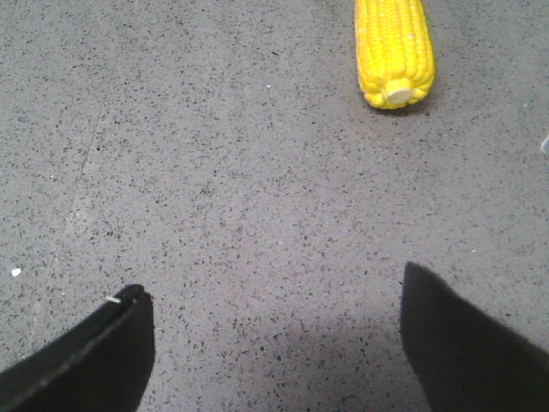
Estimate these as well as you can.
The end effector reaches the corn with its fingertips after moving 76 millimetres right, 56 millimetres up and 191 millimetres forward.
